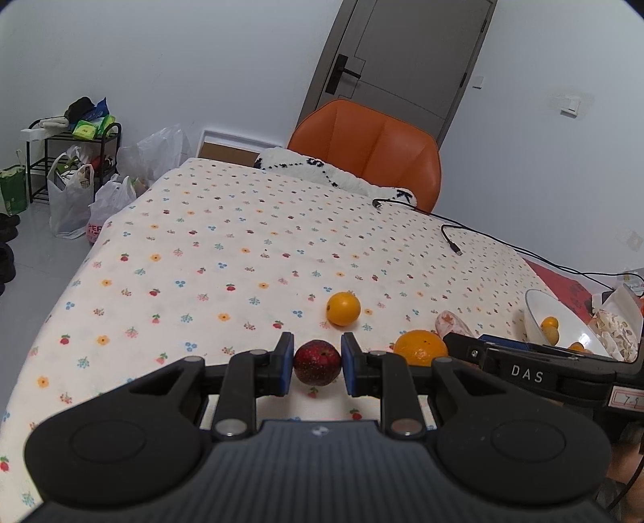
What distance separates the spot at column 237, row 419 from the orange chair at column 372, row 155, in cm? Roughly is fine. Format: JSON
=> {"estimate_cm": 94}
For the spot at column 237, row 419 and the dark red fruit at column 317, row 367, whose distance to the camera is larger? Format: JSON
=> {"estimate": "dark red fruit at column 317, row 367"}
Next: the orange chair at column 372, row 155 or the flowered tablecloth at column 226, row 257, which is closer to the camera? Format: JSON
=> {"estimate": "flowered tablecloth"}
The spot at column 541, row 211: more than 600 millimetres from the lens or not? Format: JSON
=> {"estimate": true}
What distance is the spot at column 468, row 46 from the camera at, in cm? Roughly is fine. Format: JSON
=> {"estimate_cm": 128}
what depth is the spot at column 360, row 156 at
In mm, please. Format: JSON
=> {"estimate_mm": 892}
